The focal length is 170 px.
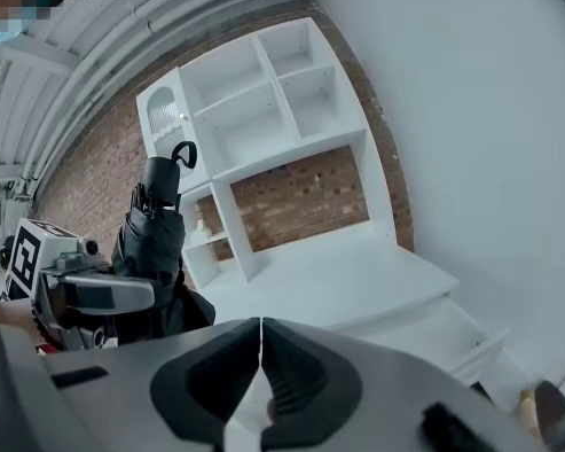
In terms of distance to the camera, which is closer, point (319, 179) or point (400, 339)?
point (400, 339)

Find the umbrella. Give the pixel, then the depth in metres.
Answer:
(149, 238), 0.129 metres

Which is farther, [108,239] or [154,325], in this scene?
[108,239]

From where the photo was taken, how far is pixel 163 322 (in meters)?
0.122

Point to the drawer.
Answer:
(440, 334)

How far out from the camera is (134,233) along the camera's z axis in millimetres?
124

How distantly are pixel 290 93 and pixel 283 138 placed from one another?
0.238 metres

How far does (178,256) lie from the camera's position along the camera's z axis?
15.6cm

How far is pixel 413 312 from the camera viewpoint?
46.5cm

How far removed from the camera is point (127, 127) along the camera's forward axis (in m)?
0.991

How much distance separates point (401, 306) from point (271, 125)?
0.985 metres

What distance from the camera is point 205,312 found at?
16.8cm

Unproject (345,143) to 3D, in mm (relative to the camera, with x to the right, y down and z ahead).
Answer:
(336, -427, 851)

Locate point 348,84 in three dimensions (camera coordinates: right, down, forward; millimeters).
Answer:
(298, -600, 612)

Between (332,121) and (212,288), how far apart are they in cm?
110.5

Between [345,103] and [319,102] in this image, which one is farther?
[319,102]

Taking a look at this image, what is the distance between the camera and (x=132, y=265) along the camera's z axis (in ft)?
0.391

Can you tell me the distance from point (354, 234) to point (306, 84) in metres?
0.806

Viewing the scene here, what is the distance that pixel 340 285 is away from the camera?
563 millimetres
